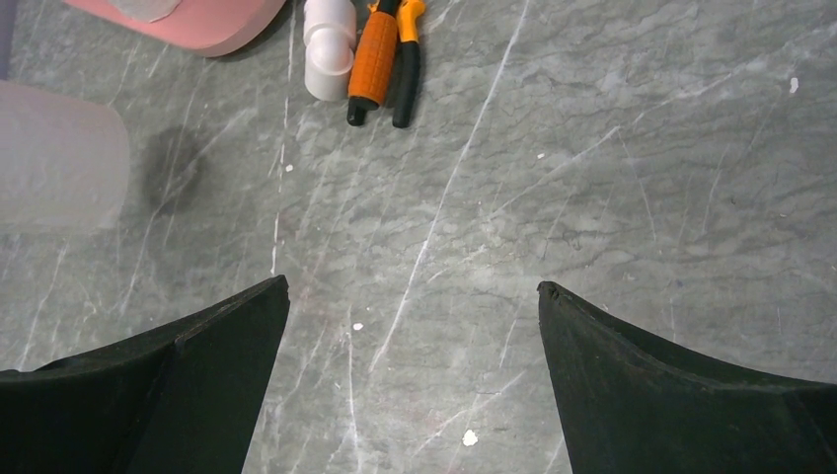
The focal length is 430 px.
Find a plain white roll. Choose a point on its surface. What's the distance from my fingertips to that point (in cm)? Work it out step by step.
Where the fingertips would meet: pixel (409, 289), depth ≈ 14.9 cm
Plain white roll: pixel (65, 152), depth ≈ 29.7 cm
Forward = object depth − fingertip depth = 29.7 − 14.9 = 14.8 cm
Right of the fingertips ≈ -24.7 cm
Down from the fingertips ≈ -7.6 cm
Total distance = √(forward² + right² + down²) = √(14.8² + (-24.7)² + (-7.6)²) = 29.8 cm
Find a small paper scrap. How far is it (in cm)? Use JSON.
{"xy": [469, 439], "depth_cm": 26.7}
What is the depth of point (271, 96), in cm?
36.8
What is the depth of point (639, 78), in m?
0.248
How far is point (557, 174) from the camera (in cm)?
26.2
